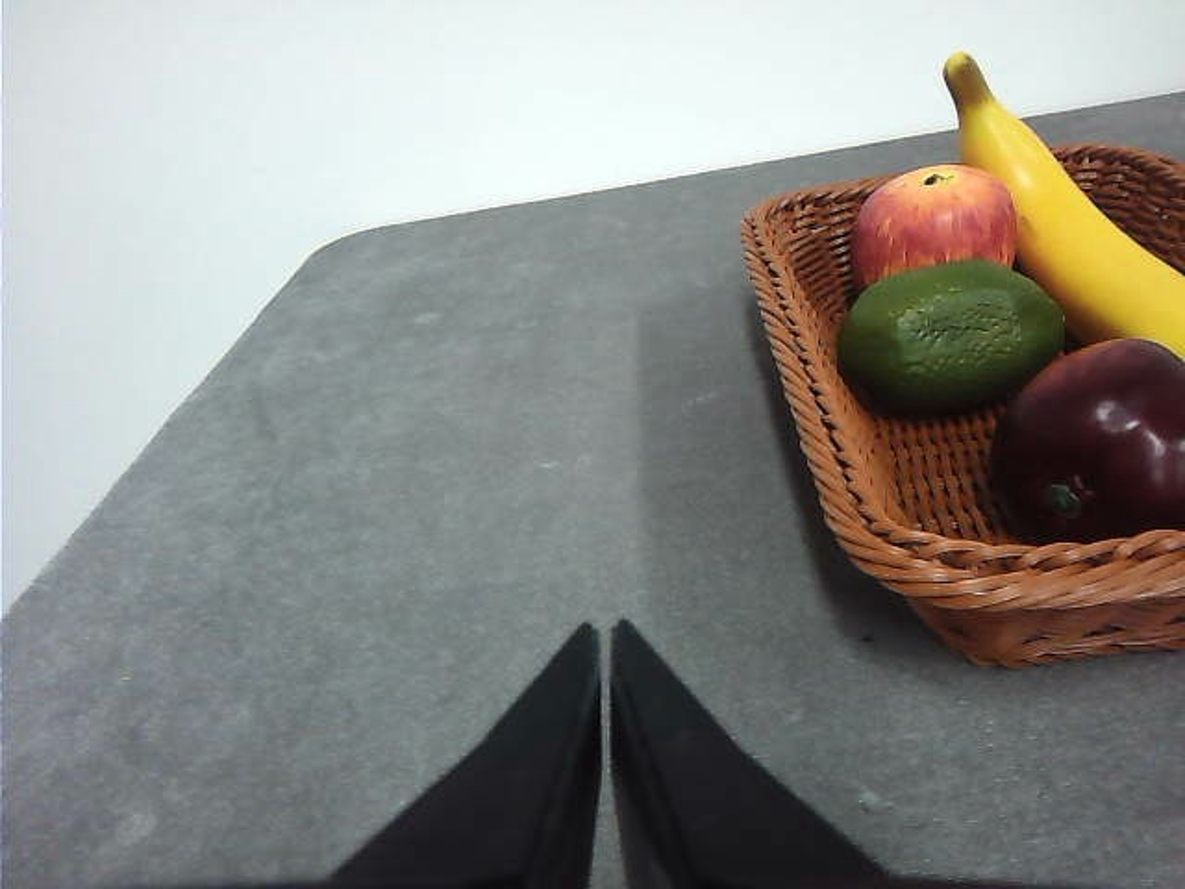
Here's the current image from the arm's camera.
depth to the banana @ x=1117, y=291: 32.2 cm
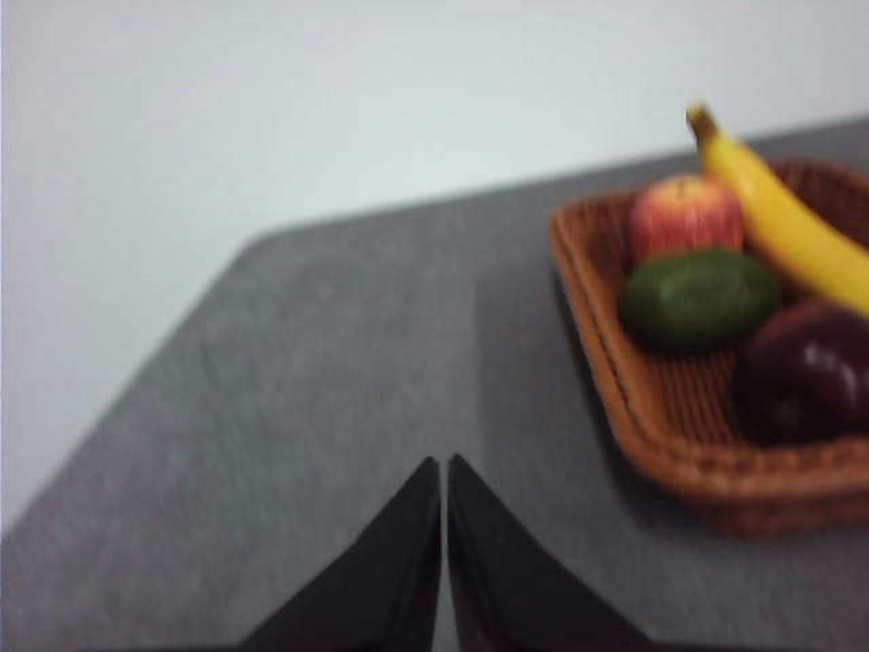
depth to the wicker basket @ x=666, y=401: 31.0 cm
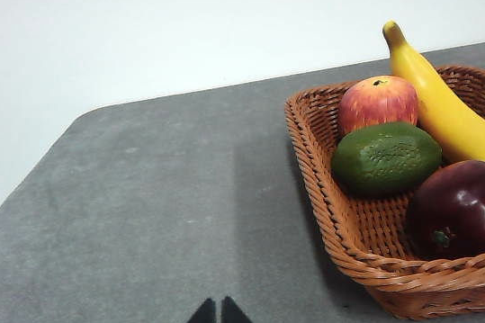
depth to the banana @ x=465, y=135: 32.5 cm
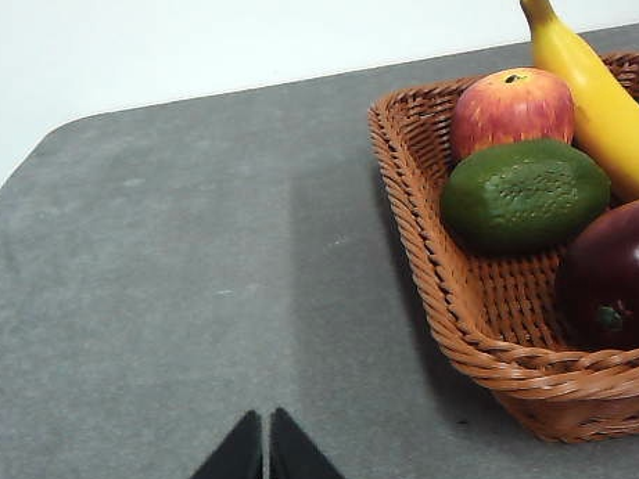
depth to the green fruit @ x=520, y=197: 30.7 cm
